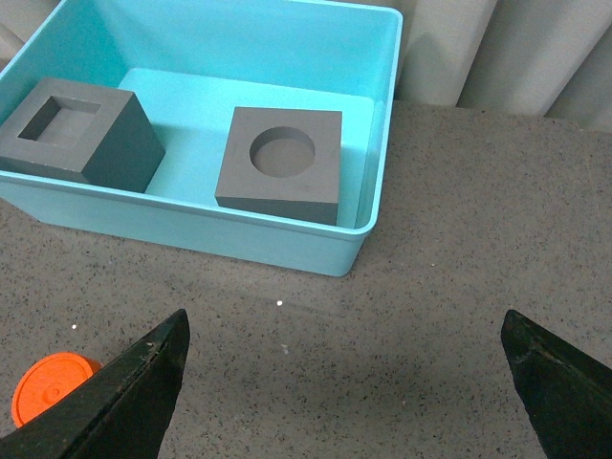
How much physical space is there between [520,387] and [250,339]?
0.785 feet

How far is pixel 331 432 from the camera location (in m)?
0.273

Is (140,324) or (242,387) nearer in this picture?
(242,387)

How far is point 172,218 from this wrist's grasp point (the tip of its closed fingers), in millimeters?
208

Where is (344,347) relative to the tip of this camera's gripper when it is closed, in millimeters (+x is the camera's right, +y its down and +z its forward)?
(22, 67, 201)

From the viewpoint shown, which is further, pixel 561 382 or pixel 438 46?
pixel 438 46

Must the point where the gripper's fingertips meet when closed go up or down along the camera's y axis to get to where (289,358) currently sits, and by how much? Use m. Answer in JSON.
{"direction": "down", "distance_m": 0.075}

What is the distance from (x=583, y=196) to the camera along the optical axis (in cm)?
36.6

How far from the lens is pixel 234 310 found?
1.038 ft

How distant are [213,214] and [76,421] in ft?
0.649

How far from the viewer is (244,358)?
0.298 metres

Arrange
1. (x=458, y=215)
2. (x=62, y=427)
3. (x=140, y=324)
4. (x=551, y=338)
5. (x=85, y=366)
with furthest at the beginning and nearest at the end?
(x=458, y=215), (x=140, y=324), (x=85, y=366), (x=551, y=338), (x=62, y=427)

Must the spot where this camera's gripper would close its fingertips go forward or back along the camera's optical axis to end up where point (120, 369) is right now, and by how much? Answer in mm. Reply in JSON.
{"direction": "back", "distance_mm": 26}

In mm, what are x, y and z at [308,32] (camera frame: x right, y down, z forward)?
(2, -200, 375)

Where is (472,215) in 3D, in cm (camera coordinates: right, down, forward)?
(15.6, -1.7, 35.7)

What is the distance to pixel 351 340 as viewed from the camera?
0.304m

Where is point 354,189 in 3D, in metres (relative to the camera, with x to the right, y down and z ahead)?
(0.047, -0.043, 0.373)

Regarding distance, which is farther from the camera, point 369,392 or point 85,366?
point 369,392

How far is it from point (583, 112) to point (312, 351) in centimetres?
42.6

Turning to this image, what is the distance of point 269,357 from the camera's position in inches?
11.76

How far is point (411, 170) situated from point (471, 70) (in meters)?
0.138

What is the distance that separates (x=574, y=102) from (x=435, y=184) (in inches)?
8.56

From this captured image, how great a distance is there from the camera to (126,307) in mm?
319

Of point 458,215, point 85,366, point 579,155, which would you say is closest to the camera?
point 85,366

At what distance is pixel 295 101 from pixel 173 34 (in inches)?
5.84

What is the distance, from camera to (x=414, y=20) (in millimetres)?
376

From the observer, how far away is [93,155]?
0.293 metres
